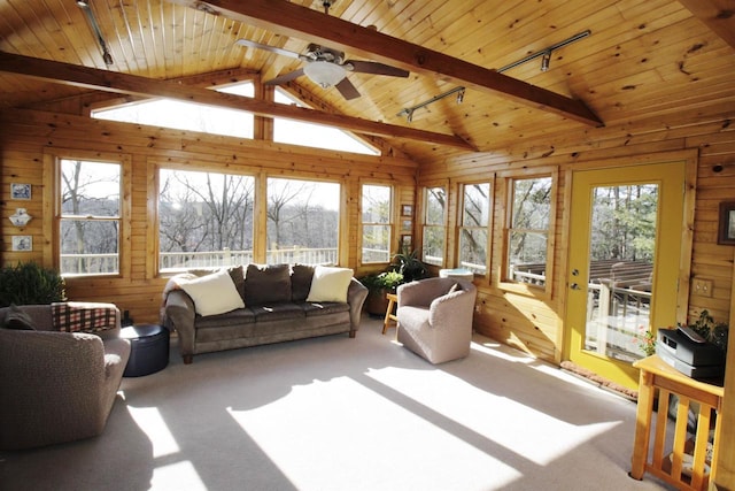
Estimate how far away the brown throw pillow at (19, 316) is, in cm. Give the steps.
Opposite edges: (3, 321), (32, 321)
Physical size ≈ 19.0 cm
Size in pixels = 32 − 3 = 29 px
Focal length ≈ 370 px
Depth = focal length × physical size ÷ size in pixels = 370 × 19.0 ÷ 29 = 242.4 cm
